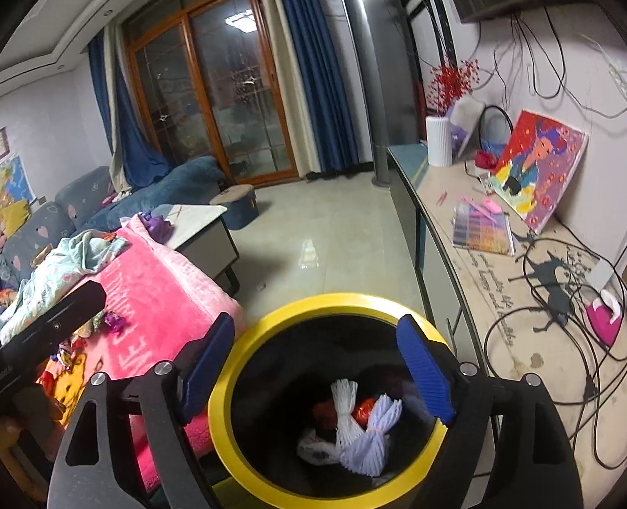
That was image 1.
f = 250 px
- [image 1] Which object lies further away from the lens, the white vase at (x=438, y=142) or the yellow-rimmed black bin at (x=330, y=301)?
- The white vase
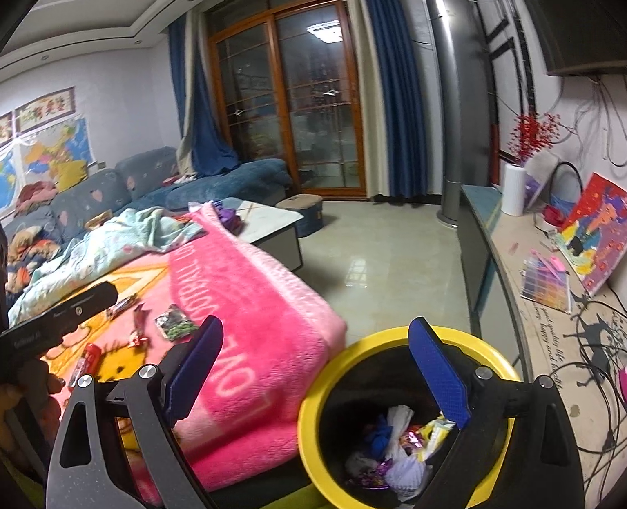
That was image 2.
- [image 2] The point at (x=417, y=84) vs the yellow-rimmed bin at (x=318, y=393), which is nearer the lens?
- The yellow-rimmed bin at (x=318, y=393)
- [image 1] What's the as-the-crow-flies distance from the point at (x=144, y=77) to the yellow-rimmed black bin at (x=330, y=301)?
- 319.0 centimetres
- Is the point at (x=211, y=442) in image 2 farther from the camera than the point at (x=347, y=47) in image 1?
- No
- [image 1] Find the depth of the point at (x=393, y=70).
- 127.8 centimetres
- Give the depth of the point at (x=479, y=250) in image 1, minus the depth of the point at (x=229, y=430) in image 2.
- 22.9 centimetres
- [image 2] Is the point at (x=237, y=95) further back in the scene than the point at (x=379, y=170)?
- Yes
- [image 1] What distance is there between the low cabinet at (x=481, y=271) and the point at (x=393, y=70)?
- 155.3 centimetres
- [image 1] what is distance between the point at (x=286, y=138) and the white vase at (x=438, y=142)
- 172.0 centimetres
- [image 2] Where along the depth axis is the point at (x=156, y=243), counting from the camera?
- 55.9 centimetres
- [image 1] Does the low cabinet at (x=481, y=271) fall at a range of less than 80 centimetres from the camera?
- Yes
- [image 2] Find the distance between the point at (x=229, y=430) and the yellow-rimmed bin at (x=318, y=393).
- 11.4 centimetres
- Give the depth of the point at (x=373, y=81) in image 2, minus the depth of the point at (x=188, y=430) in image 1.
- 138.8 centimetres
